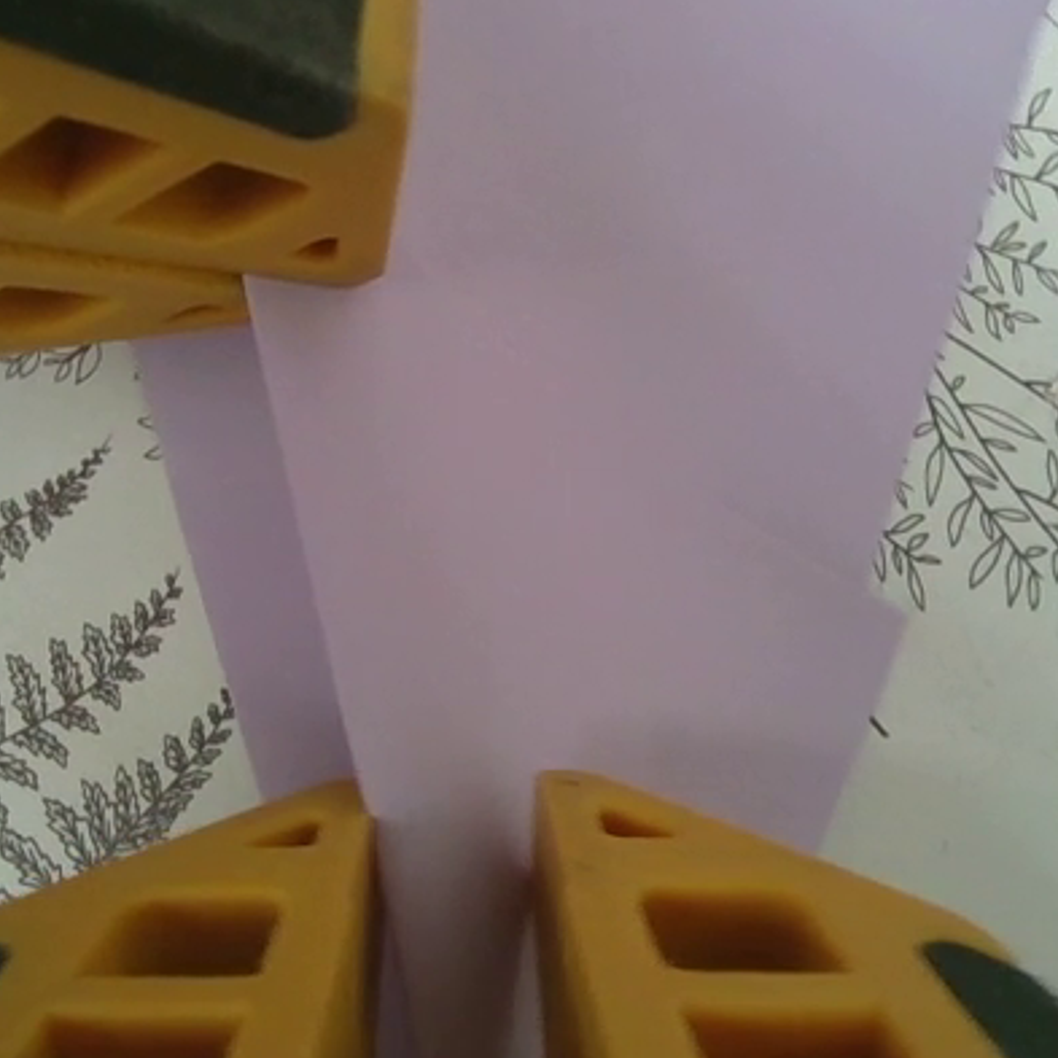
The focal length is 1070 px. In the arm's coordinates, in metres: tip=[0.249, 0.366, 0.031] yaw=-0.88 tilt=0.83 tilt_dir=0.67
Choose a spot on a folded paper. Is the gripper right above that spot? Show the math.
Folded paper: at (639, 391)
Going straight down, the gripper lands at: (457, 833)
Offset right in the image ≈ 0.020 m
Offset up in the image ≈ 0.047 m
Image right, in the arm's axes = (cos(yaw), sin(yaw)) = (cos(-0.88), sin(-0.88)) = (0.637, -0.771)
Image up, in the arm's axes = (-sin(yaw), cos(yaw)) = (0.771, 0.637)
Move = offset right × image right + offset up × image up = 0.020 × (0.637, -0.771) + 0.047 × (0.771, 0.637) = (0.049, 0.015) m
Goal = tip + move = (0.249, 0.366) + (0.049, 0.015) = (0.298, 0.381) m
Length of the move = √(0.049² + 0.015²) = 0.051 m
Lined up (within 0.02 m)? 0.051 ≥ 0.02, so no
